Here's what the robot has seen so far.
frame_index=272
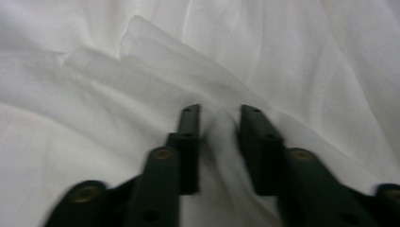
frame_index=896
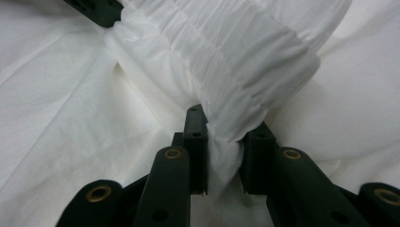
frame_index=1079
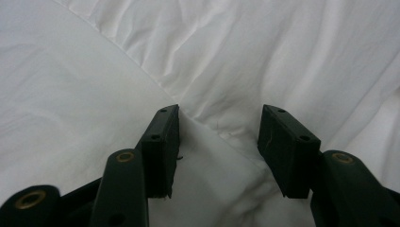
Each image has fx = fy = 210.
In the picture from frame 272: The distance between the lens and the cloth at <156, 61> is 15cm.
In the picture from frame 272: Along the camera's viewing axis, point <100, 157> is 13cm out.
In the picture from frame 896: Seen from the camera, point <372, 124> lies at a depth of 10cm.
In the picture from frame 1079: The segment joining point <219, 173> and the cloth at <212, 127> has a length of 3cm.
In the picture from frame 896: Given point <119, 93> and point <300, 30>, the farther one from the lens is point <119, 93>.
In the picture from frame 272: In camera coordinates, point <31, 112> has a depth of 14cm.
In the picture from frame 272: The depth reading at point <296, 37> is 15cm.
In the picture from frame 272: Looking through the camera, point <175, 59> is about 15cm away.
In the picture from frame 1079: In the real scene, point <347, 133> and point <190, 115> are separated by 8cm, point to point.
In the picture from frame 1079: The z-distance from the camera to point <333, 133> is 10cm.
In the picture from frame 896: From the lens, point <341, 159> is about 10cm away.
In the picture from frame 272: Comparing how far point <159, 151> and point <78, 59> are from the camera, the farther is point <78, 59>.
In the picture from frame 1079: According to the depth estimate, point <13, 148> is 13cm from the camera.
